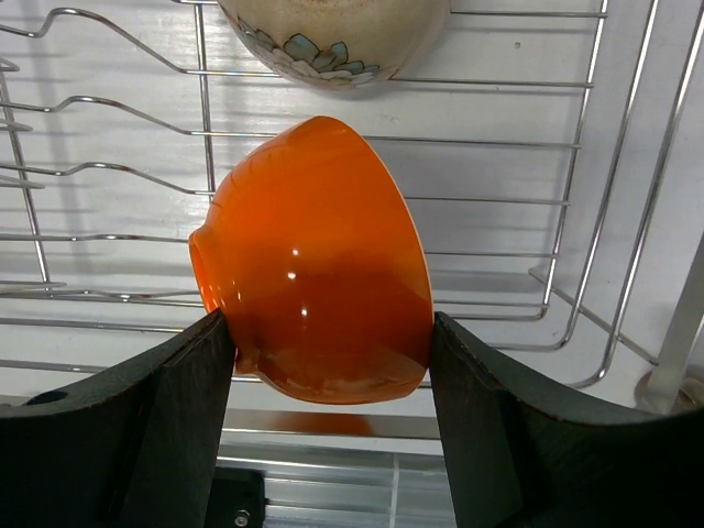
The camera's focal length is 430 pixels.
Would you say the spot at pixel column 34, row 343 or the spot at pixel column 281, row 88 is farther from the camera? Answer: The spot at pixel column 34, row 343.
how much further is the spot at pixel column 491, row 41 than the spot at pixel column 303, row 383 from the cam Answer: Around 9.1 centimetres.
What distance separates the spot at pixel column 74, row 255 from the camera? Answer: Around 28.3 centimetres.
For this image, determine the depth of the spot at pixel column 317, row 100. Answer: Around 24.1 centimetres.
